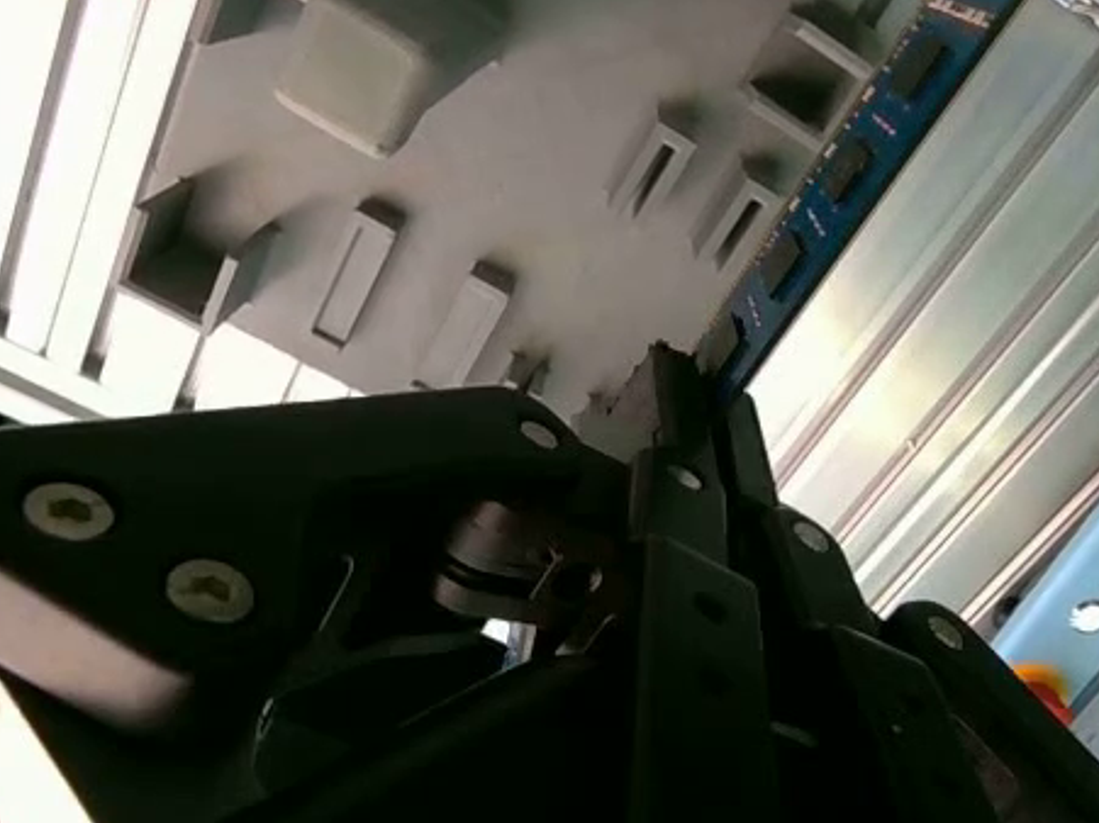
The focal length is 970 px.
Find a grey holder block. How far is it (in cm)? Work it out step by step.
Location: (366, 244)
Edges: (326, 339), (383, 204)
Apparent size = √((383 - 326)² + (339 - 204)²) = 147 px
Actual size ≈ 5.7 cm
Depth = focal length · actual size / apparent size = 970 · 5.7 / 147 = 37.6 cm
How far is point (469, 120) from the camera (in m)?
0.343
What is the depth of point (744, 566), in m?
0.130
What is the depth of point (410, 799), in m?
0.069
